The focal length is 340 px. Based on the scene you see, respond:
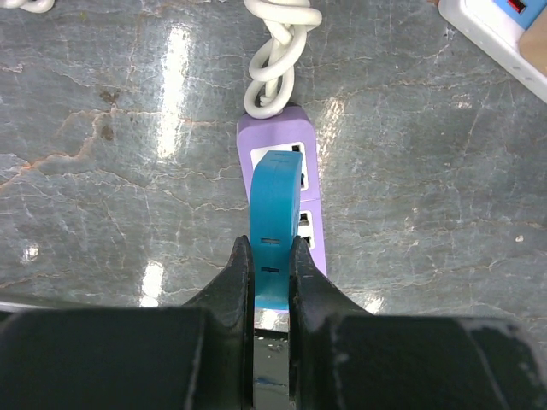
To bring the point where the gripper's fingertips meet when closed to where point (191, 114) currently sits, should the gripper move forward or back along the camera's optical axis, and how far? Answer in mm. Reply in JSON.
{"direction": "forward", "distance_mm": 82}

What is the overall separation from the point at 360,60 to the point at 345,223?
125mm

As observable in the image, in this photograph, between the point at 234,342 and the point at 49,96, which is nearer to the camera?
the point at 234,342

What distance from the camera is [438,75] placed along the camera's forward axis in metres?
0.232

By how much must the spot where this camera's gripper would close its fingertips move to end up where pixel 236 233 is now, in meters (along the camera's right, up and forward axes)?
(-0.033, -0.004, 0.126)

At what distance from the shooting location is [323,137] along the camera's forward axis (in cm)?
24.5

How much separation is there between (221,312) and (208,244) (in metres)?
0.207

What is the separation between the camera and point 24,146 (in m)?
0.231

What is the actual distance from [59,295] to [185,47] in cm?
23.5

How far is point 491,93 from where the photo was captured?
0.240 m

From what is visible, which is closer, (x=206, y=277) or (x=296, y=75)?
(x=296, y=75)

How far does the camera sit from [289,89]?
0.199 m

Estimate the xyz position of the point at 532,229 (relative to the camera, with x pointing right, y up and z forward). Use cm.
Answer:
(22.8, -2.1, 29.7)

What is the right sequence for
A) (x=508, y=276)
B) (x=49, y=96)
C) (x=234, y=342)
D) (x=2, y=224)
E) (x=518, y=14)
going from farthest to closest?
(x=508, y=276)
(x=2, y=224)
(x=49, y=96)
(x=518, y=14)
(x=234, y=342)

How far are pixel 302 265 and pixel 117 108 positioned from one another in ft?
0.602

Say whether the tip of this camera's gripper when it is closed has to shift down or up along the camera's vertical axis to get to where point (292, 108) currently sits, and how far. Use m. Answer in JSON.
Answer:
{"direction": "up", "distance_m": 0.083}

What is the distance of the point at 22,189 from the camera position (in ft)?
0.802

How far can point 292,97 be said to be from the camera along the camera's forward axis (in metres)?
0.231

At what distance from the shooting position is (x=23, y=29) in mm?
202

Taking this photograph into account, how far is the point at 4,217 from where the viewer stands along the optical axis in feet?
0.831

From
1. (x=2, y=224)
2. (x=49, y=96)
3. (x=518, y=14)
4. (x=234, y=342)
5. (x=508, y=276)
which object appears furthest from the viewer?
(x=508, y=276)

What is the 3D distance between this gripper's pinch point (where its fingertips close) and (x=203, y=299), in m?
0.066

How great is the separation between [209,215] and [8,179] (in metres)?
0.147

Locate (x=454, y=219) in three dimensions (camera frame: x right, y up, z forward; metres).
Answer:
(0.151, -0.012, 0.285)

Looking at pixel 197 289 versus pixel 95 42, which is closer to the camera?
pixel 95 42

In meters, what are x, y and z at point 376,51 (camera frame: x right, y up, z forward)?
(0.065, 0.103, 0.222)

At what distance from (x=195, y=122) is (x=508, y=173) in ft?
0.818
